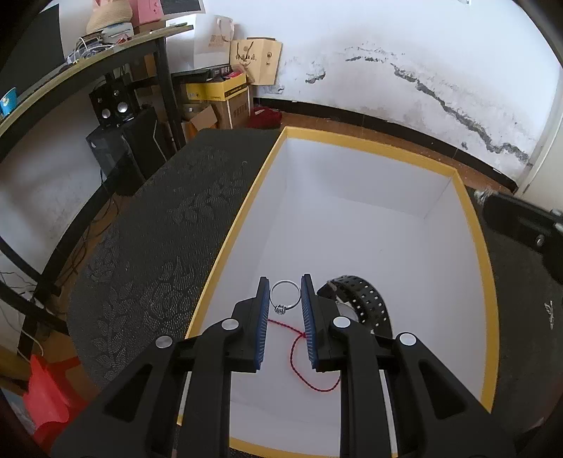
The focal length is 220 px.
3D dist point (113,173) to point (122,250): 0.889 m
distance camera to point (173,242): 0.273 m
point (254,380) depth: 0.173 m
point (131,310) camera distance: 0.210 m
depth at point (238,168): 0.366 m
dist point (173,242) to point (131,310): 0.112 m
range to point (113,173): 0.821 m
